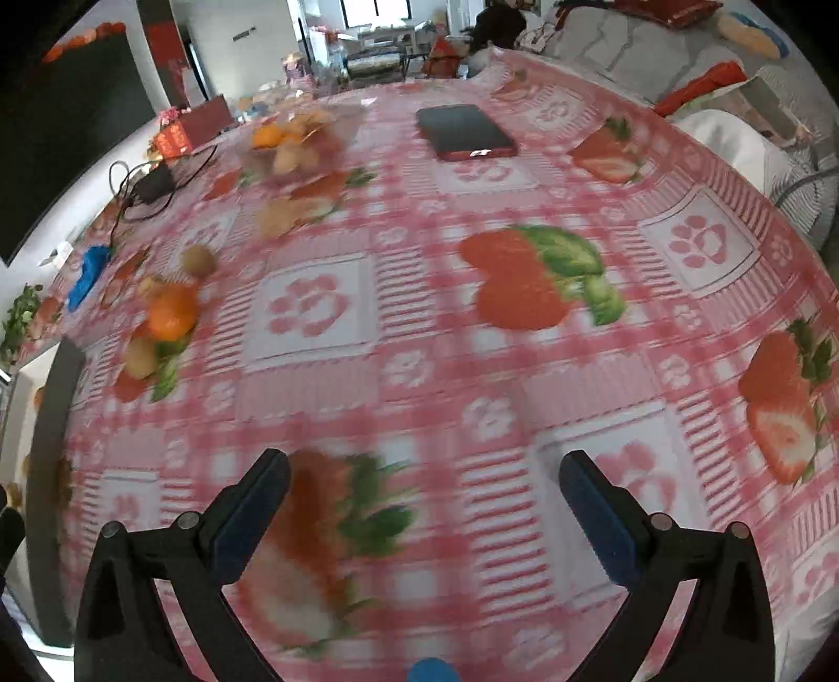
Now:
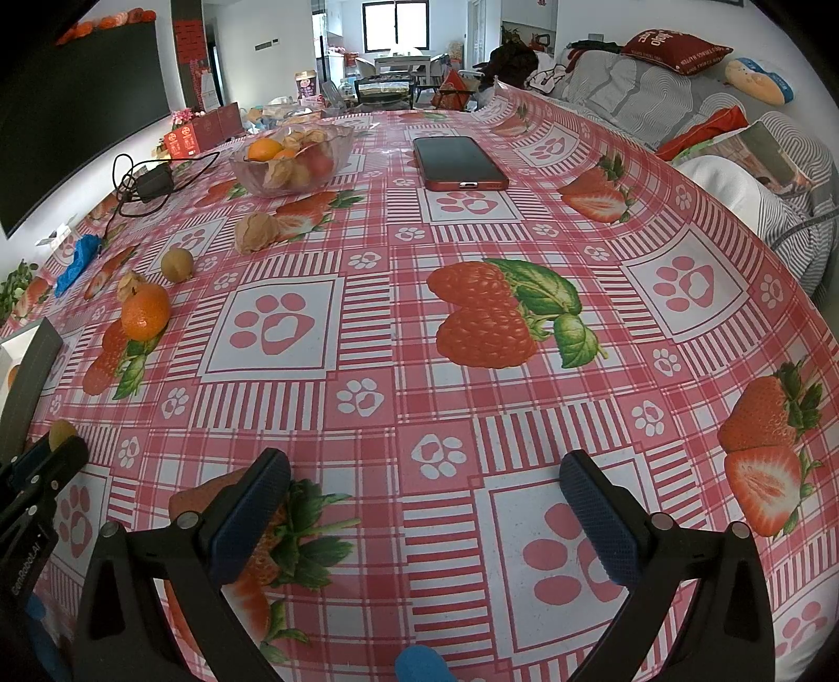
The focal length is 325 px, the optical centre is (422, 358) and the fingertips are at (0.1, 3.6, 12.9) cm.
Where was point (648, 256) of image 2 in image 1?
[663, 215]
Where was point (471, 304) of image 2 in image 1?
[501, 270]
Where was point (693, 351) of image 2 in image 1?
[712, 306]
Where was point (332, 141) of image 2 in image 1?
[338, 121]
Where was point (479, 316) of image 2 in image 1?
[511, 281]
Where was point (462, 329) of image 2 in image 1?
[496, 295]
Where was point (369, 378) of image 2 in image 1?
[414, 349]
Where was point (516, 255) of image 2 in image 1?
[538, 220]
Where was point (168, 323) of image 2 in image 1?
[197, 319]
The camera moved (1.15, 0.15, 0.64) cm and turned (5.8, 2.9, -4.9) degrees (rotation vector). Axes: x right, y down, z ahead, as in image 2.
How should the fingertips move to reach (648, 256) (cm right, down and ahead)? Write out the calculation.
In image 1: (663, 215)
Lens distortion: too large to triangulate
Estimated depth ≈ 17.8 cm
Right of the camera ≈ 15.8 cm
Down from the camera ≈ -7.1 cm
Offset = (right, down, depth) − fingertips = (15.8, -7.1, 17.8) − (0.1, 3.6, 12.9) = (15.7, -10.7, 4.9) cm
Between the fingers? no
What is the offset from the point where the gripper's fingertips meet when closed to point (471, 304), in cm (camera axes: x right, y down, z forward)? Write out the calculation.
In image 1: (501, 270)
Lens distortion: too large to triangulate
Estimated depth ≈ 16.2 cm
Right of the camera = (x − centre x) × depth ÷ focal length = (471 − 422) × 16.2 ÷ 325 = 2.4 cm
Down from the camera = (y − centre y) × depth ÷ focal length = (304 − 358) × 16.2 ÷ 325 = -2.7 cm
Offset = (right, down, depth) − fingertips = (2.4, -2.7, 16.2) − (0.1, 3.6, 12.9) = (2.3, -6.3, 3.3) cm
Between the fingers? no
